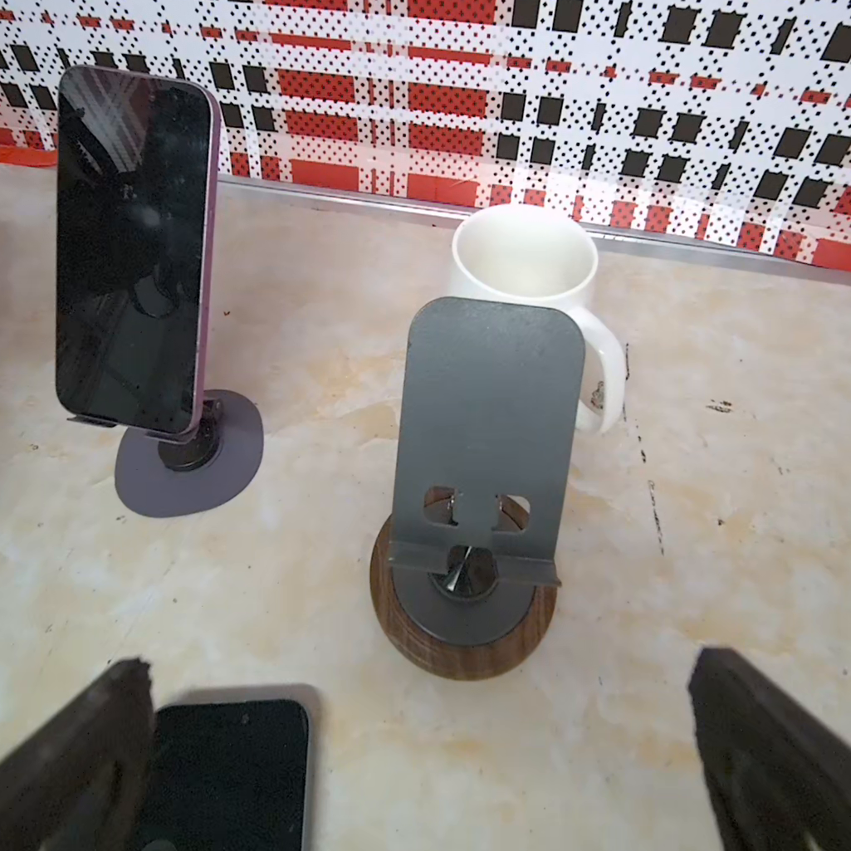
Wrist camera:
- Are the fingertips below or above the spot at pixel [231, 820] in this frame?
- above
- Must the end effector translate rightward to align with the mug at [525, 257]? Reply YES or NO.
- YES
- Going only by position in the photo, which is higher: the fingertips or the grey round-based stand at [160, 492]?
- the grey round-based stand at [160, 492]
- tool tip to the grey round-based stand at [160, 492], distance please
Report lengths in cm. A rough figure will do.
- 26 cm
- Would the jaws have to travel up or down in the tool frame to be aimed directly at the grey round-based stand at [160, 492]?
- down
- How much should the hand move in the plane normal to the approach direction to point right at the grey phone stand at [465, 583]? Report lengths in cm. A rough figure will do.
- right by 2 cm, down by 11 cm
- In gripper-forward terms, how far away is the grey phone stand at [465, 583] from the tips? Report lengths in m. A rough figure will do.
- 0.14 m
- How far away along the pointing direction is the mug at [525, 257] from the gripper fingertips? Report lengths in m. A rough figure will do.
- 0.28 m
